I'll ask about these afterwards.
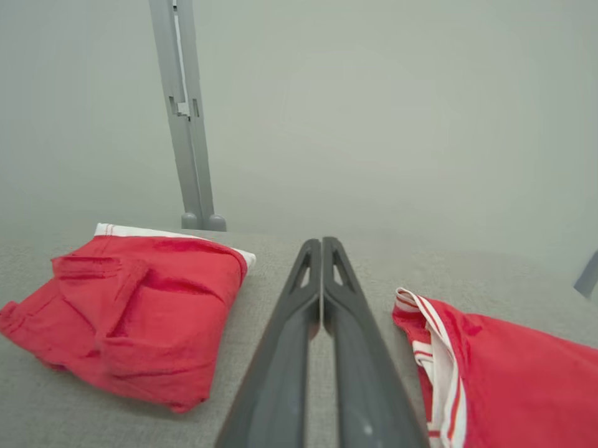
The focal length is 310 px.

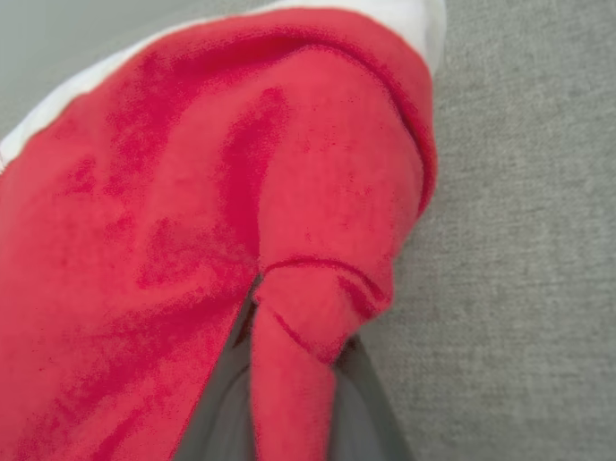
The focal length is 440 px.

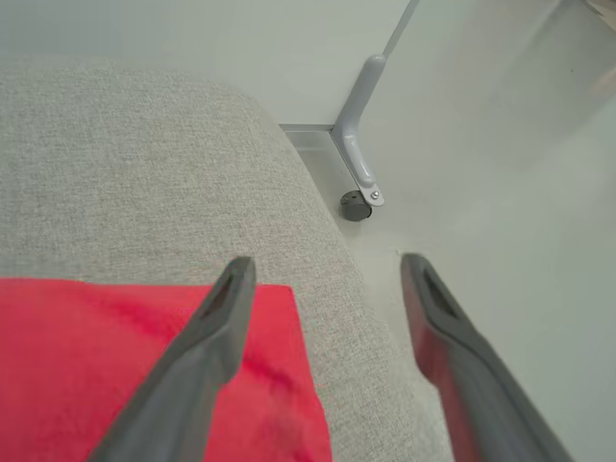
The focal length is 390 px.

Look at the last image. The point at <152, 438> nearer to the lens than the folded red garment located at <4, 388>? Yes.
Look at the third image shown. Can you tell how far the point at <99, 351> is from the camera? About 136 millimeters.
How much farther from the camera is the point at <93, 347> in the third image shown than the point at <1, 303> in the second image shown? 28 millimeters.
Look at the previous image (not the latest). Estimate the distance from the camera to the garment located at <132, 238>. About 111 millimeters.
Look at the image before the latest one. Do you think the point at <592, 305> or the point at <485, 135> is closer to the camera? The point at <592, 305>.
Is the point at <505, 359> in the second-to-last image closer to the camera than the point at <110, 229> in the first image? Yes.
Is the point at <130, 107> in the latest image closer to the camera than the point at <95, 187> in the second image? No.
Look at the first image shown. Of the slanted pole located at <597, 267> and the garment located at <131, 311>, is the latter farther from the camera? No.
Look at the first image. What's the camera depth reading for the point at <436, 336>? About 243 millimeters.
